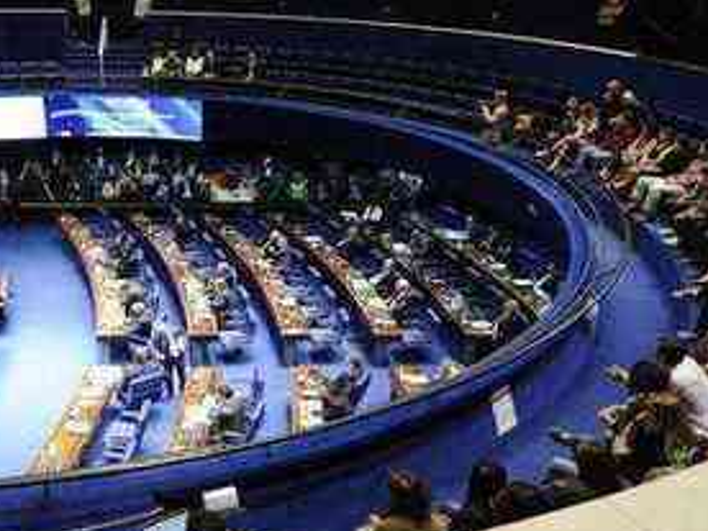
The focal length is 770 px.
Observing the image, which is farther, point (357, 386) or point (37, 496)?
point (357, 386)

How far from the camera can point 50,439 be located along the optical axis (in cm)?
843

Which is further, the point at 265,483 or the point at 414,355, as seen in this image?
the point at 414,355

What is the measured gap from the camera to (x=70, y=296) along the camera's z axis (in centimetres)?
1390

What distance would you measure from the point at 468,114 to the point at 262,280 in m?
5.56

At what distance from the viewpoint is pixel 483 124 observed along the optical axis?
1517 centimetres

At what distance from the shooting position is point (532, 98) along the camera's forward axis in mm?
15639

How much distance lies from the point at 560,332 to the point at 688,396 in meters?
1.67

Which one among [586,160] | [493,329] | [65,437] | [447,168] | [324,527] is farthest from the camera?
[447,168]

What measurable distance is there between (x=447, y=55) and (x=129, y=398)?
11033 mm

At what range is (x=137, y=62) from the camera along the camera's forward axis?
18.8 m

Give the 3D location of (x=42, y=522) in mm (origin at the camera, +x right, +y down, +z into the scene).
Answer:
(-2188, 1803, 5141)

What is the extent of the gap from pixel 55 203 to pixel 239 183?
4.44m

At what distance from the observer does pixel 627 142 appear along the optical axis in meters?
12.6

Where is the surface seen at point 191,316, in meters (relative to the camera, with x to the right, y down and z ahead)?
(-2.57, 0.80, 11.80)

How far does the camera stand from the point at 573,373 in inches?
297

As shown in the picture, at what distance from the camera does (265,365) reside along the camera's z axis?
11.6 metres

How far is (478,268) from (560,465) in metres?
6.71

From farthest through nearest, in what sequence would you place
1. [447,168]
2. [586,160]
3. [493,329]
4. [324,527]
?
[447,168] → [586,160] → [493,329] → [324,527]

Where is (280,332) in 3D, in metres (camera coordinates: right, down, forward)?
(-1.15, 1.01, 11.61)

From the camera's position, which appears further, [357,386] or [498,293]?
[498,293]

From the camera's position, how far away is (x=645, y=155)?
1179 centimetres

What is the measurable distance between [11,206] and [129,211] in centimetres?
287
